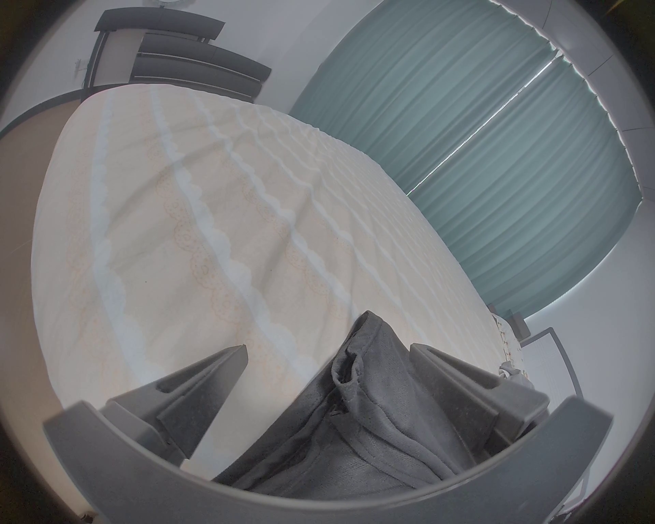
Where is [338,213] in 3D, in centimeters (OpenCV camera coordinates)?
(1.8, -7.4, 26.2)

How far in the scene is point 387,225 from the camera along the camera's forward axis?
38.4 cm

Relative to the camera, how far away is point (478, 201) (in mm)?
1131

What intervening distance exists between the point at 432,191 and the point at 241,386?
169.3 cm

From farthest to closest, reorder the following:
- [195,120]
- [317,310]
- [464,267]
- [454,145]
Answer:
[464,267] → [454,145] → [195,120] → [317,310]

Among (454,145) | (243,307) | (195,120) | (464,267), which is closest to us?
(243,307)

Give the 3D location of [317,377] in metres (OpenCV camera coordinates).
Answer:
(-0.006, 0.078, 0.107)

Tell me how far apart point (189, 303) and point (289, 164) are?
250 millimetres

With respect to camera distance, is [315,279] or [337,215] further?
[337,215]

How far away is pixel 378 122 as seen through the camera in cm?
130.7

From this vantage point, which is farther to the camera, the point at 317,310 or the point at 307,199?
the point at 307,199

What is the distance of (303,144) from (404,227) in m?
0.351

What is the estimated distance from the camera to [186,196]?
11.6cm

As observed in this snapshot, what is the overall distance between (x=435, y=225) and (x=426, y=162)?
0.547m

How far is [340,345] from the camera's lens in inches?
5.34

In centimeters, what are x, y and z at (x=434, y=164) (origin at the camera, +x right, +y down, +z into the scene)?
(89.5, -81.2, 122.0)

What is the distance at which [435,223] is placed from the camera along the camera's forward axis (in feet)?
4.562

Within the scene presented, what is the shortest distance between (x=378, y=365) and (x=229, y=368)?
10.5cm

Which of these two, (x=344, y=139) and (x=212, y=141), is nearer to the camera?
(x=212, y=141)

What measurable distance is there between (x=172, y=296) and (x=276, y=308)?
0.222 ft

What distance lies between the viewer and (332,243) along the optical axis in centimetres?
20.8

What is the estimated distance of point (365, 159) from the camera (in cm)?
92.8

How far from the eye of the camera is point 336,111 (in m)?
1.437
